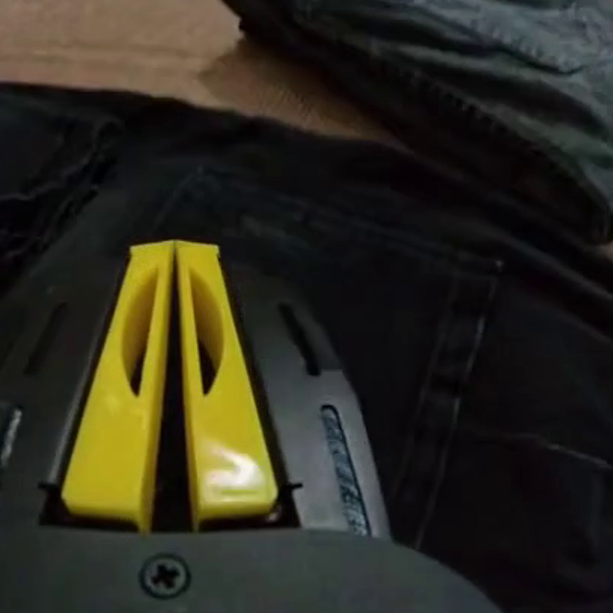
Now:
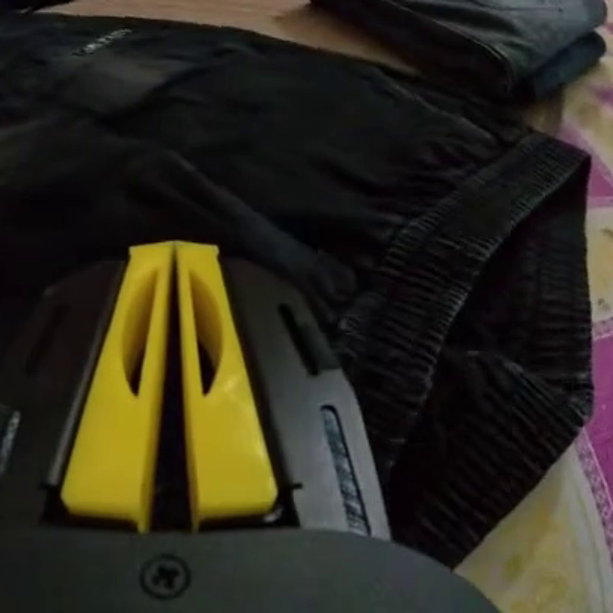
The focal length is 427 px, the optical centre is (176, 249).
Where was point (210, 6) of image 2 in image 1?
[103, 56]
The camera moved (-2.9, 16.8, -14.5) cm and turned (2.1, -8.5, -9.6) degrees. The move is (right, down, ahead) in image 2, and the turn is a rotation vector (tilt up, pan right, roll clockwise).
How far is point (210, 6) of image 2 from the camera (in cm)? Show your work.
Same point in image 1: (103, 56)
Lens distortion: too large to triangulate
Estimated depth ≈ 57.1 cm
